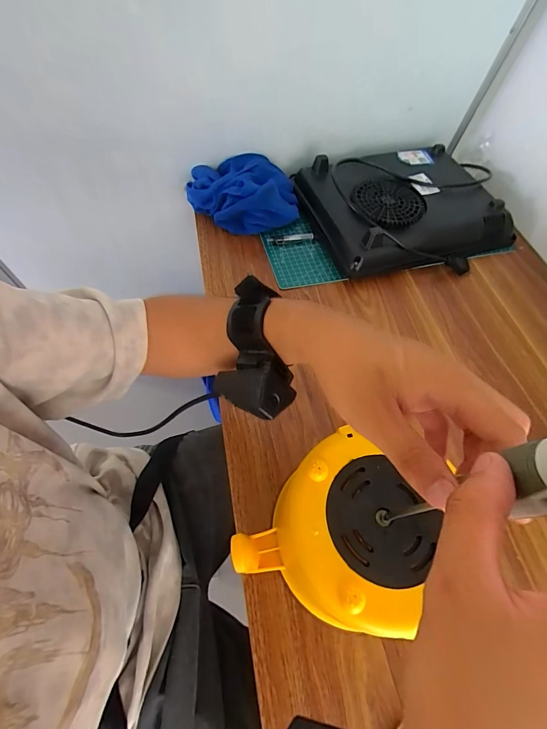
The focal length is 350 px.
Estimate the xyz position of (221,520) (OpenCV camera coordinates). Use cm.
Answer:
(-8.5, 25.4, 56.2)

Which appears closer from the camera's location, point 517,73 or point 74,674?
point 74,674

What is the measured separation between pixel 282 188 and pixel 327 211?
0.094m

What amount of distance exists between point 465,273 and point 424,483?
20.91 inches

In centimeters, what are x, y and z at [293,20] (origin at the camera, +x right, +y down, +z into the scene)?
(2.8, -49.4, 49.7)

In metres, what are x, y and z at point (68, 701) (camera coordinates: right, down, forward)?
(-0.146, 0.239, 0.246)

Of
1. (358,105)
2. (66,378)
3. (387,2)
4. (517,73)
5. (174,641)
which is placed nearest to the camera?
(66,378)

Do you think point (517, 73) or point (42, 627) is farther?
point (517, 73)

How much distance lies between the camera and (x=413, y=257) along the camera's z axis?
1.878 feet

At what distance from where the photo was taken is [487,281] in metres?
0.586

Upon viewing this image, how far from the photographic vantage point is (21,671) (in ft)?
0.716

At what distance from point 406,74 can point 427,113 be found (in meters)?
0.144

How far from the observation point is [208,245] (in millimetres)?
613

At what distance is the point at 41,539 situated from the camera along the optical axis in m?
0.272

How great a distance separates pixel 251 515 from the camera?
1.239 feet

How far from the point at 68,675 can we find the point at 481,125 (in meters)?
1.006

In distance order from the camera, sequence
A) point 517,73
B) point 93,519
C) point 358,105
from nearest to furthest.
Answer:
1. point 93,519
2. point 517,73
3. point 358,105

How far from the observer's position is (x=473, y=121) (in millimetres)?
708

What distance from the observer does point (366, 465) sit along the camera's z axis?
0.975 ft

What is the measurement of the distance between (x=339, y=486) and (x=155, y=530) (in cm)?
31.1

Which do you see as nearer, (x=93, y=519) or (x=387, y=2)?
(x=93, y=519)

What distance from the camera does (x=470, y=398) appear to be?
0.558ft

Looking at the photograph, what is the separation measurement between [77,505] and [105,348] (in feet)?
0.512
